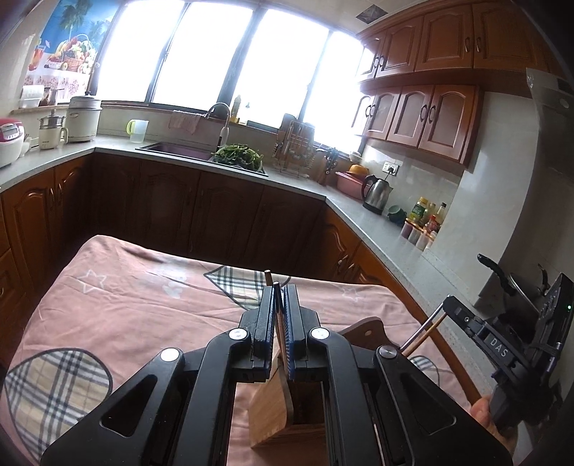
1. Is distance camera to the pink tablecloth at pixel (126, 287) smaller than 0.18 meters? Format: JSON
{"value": false}
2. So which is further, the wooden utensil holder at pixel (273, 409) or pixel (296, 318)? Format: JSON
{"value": "wooden utensil holder at pixel (273, 409)"}
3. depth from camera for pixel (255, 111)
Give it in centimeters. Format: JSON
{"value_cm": 163.5}
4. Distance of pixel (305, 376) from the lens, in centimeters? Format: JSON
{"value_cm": 6.5}
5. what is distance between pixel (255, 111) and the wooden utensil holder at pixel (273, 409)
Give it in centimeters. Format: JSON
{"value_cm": 190.5}
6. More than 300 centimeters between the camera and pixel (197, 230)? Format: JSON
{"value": false}
